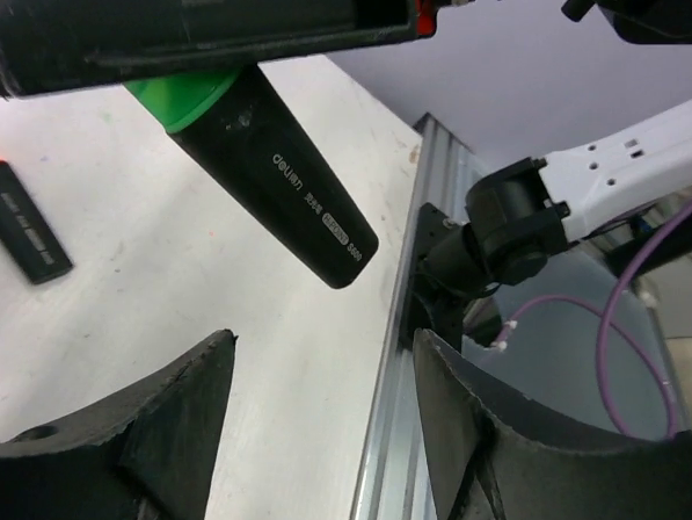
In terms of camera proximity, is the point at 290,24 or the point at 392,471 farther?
the point at 392,471

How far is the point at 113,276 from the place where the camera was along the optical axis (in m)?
0.283

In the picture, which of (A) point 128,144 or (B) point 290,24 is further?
(A) point 128,144

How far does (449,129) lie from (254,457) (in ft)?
1.799

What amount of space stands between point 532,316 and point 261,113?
53.9 centimetres

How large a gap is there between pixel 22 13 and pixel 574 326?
2.230ft

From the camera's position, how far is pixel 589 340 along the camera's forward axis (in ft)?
2.077

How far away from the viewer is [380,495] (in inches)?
12.53

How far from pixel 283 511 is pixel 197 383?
20.7 centimetres

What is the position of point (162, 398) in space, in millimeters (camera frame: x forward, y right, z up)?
(91, -37, -28)

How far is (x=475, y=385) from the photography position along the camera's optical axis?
0.094m

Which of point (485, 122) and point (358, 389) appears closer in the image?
point (358, 389)

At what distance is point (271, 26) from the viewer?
0.309ft

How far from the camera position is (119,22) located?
0.260 feet

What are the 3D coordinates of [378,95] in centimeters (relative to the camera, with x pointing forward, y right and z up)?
(65.5, 4.7, 23.8)

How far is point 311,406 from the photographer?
32.3 cm

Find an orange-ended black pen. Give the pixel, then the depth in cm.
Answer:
(17, 216), 25.4 cm

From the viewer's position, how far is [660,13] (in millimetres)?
169
